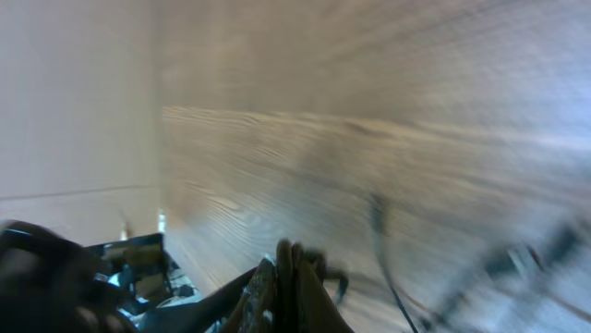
The distance from the camera to point (231, 25) exceeds that to point (460, 255) by 259 millimetres.
Point (119, 117) sits 792 millimetres from the camera.
From the viewpoint of this photo, point (221, 201) is 575 millimetres away.
